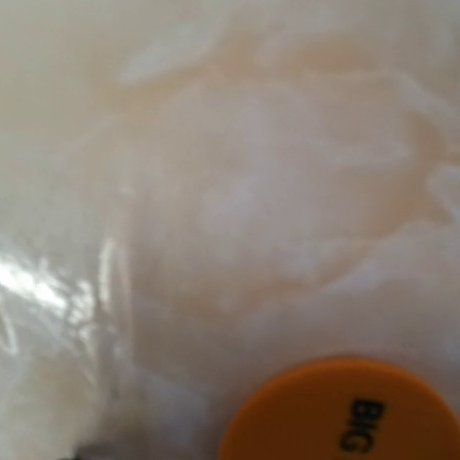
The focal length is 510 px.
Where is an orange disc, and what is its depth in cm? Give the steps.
Position in the image: (344, 413)
Edges: (241, 408), (450, 408)
Size in the image = 450 - 241 = 209 px
Physical size: about 3.9 cm
Distance from the camera = focal length * physical size / size in the image = 510 * 3.9 / 209 = 9.5 cm
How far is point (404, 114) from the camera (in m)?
0.08
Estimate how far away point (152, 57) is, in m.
0.08
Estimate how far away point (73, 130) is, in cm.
8.4
